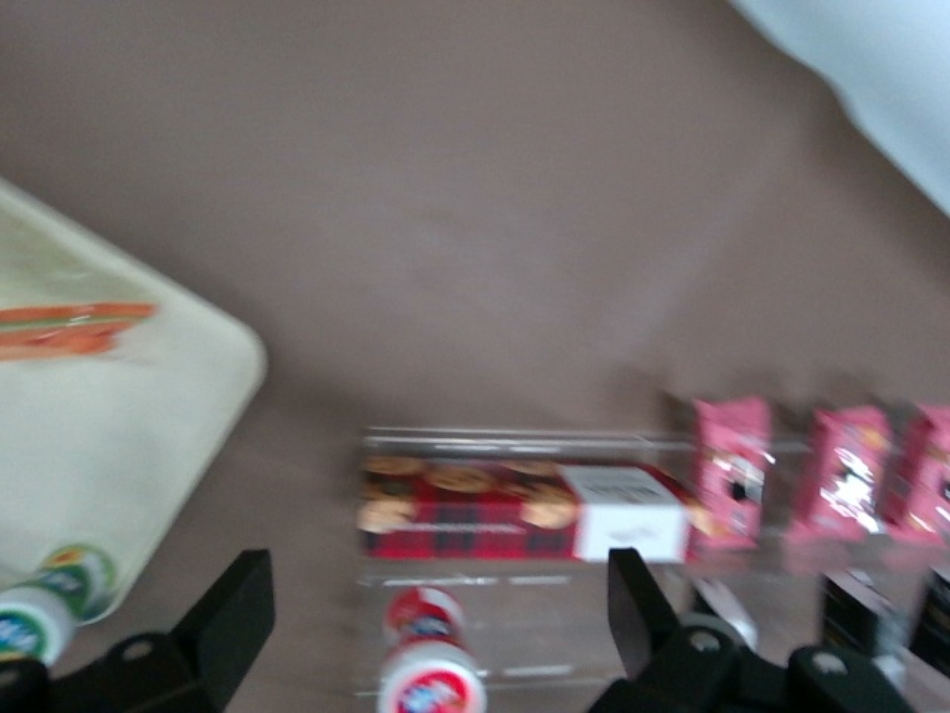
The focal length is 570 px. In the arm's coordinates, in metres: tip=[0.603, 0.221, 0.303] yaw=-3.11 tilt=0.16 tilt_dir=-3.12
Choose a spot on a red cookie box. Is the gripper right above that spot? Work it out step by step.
Red cookie box: pixel (503, 510)
Where the gripper would land: (409, 374)
Error right in the picture ≈ 0.054 m
Error up in the picture ≈ -0.074 m
Picture right, in the arm's axes = (cos(yaw), sin(yaw)) = (cos(-3.11), sin(-3.11)) = (-1.000, -0.032)
Picture up, in the arm's axes = (-sin(yaw), cos(yaw)) = (0.032, -1.000)
Move = error right * picture right + error up * picture up = 0.054 * (-1.000, -0.032) + (-0.074) * (0.032, -1.000) = (-0.056, 0.072) m
Target = tip + move = (0.603, 0.221) + (-0.056, 0.072) = (0.547, 0.293) m
Distance to move = sqrt((-0.056)^2 + 0.072^2) = 0.091 m
Lined up (within 0.02 m)? 0.091 >= 0.02, so no
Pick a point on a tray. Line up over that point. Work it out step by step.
Tray: pixel (150, 431)
Where the gripper would land: (409, 374)
Error right in the picture ≈ -0.199 m
Error up in the picture ≈ -0.034 m
Picture right, in the arm's axes = (cos(yaw), sin(yaw)) = (cos(-3.11), sin(-3.11)) = (-1.000, -0.032)
Picture up, in the arm's axes = (-sin(yaw), cos(yaw)) = (0.032, -1.000)
Move = error right * picture right + error up * picture up = -0.199 * (-1.000, -0.032) + (-0.034) * (0.032, -1.000) = (0.198, 0.040) m
Target = tip + move = (0.603, 0.221) + (0.198, 0.040) = (0.801, 0.261) m
Distance to move = sqrt(0.198^2 + 0.040^2) = 0.202 m
Lined up before moving (within 0.02 m)? 0.202 >= 0.02, so no
